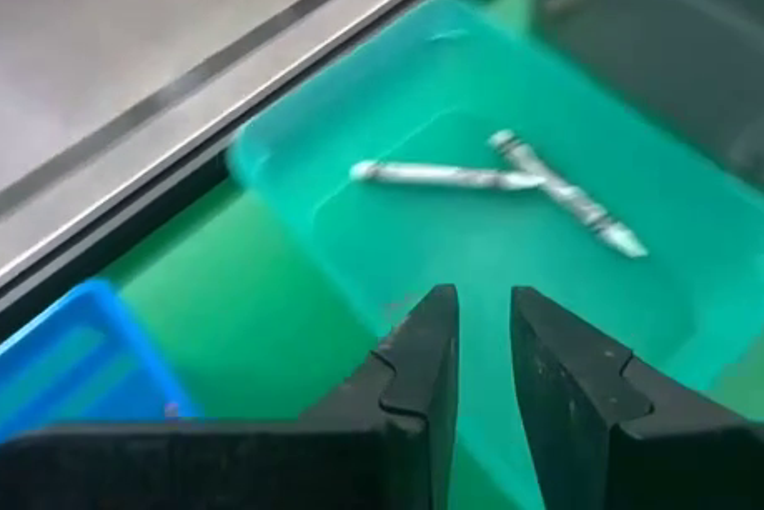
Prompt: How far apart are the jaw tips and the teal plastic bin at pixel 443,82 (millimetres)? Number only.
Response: 189

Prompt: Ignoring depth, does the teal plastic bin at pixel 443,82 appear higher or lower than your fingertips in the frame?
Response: higher

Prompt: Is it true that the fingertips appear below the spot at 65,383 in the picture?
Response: no

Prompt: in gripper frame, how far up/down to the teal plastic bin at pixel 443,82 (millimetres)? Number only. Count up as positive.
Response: 25

